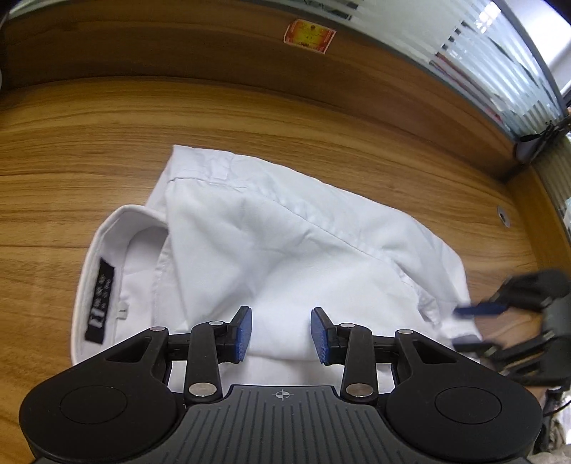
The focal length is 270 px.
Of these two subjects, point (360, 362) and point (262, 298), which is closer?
point (360, 362)

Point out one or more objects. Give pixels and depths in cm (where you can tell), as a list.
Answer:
- red-and-gold rectangular sticker (309, 36): 23.9 cm
- dark cable (546, 131)
- raised wooden back panel (213, 60): 25.0 cm
- small round metal fitting (503, 216): 44.3 cm

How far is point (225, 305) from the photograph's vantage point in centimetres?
12.8

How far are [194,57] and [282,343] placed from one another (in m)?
0.306

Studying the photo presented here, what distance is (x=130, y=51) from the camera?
207 millimetres

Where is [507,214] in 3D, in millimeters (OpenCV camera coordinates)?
(520, -68, 463)

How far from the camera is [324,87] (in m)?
0.309

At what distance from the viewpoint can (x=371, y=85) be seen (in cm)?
30.6

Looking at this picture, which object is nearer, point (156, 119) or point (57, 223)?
point (57, 223)

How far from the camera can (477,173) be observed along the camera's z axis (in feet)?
1.552

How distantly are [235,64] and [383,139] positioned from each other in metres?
0.232

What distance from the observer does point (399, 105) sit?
0.338m

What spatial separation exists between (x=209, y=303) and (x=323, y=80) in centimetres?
30.8

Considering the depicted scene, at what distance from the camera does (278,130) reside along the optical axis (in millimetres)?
277

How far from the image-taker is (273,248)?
14.7cm

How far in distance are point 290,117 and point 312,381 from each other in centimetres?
28.1

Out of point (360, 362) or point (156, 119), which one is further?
point (156, 119)

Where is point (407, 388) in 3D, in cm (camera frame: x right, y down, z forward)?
(3.1, 3.8, 5.7)
